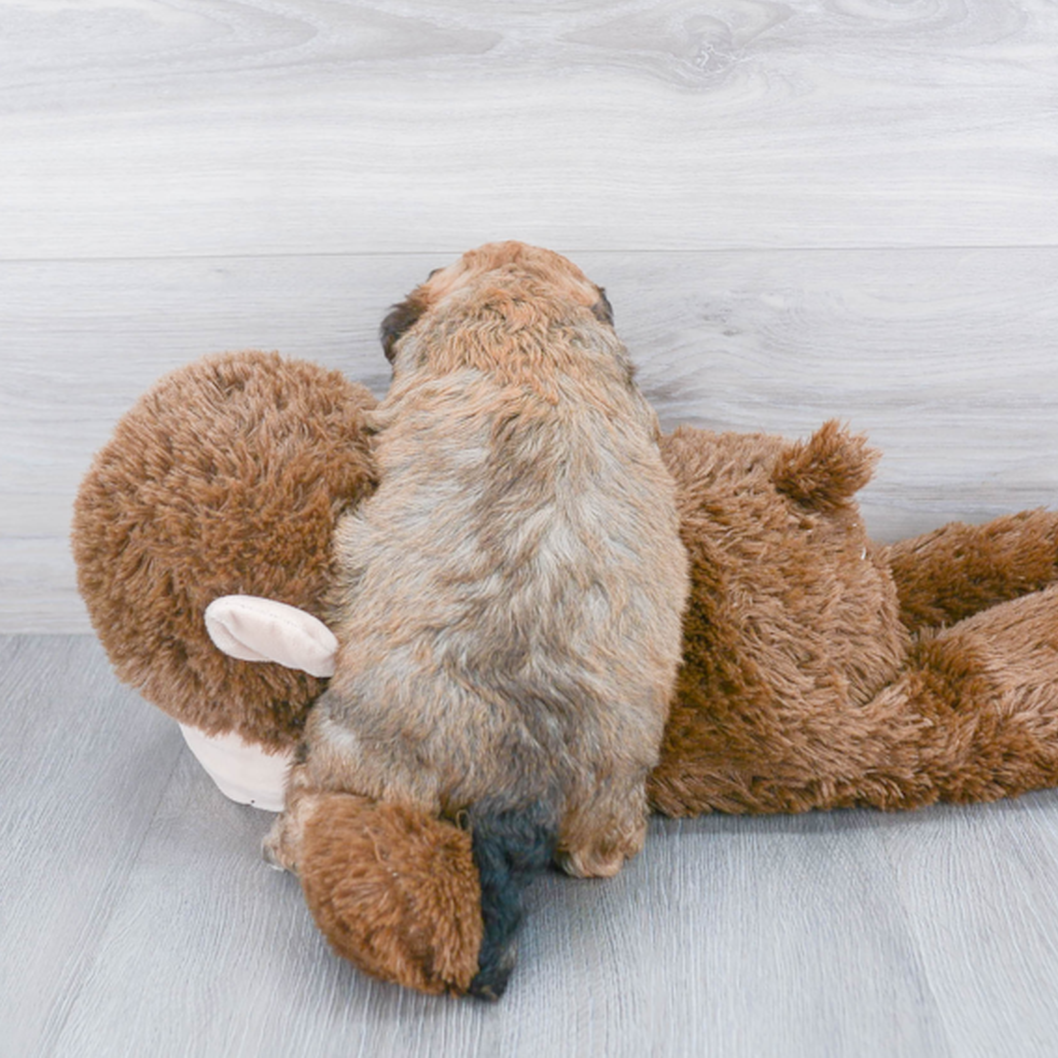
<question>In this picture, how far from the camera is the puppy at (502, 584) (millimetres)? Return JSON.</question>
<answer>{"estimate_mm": 517}</answer>
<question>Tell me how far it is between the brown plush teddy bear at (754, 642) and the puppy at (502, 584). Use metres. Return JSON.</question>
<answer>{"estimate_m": 0.12}</answer>
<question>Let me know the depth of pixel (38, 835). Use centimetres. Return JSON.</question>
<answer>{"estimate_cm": 60}</answer>
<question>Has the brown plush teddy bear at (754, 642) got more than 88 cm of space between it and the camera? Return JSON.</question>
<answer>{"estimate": false}</answer>
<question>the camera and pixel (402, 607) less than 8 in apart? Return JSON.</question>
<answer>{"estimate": false}</answer>
